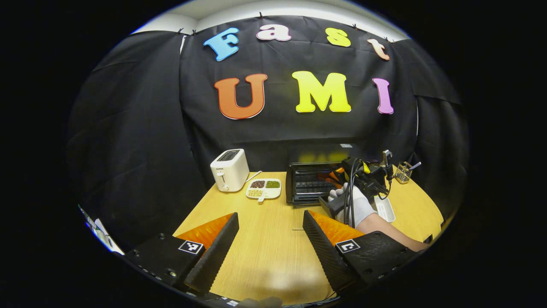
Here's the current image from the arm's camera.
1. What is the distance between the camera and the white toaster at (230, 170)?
0.513 meters.
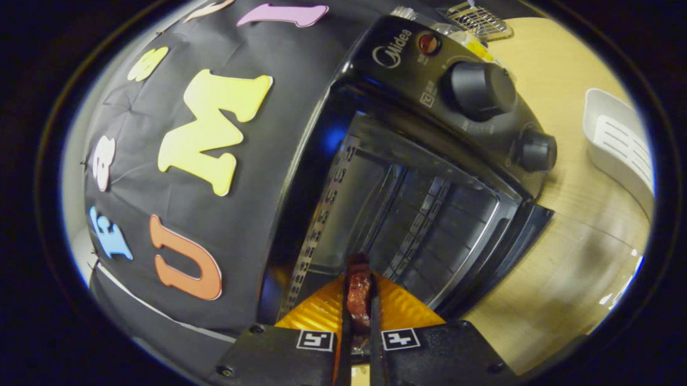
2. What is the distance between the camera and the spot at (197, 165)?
0.432 meters.
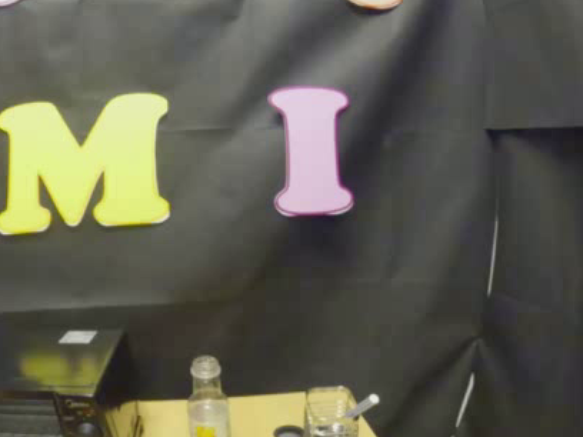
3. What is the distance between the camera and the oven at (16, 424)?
0.511 meters.
